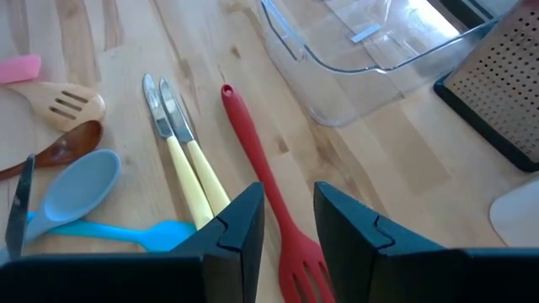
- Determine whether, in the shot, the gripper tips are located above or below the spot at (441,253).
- above
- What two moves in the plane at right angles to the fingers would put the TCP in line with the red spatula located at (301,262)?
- right: 1 in and down: 5 in
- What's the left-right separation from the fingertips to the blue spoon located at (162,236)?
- left: 4 in
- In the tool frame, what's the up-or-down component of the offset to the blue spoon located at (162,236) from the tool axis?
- down: 4 in
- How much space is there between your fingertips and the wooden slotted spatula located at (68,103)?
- approximately 13 in
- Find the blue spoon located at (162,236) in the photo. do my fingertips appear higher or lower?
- higher
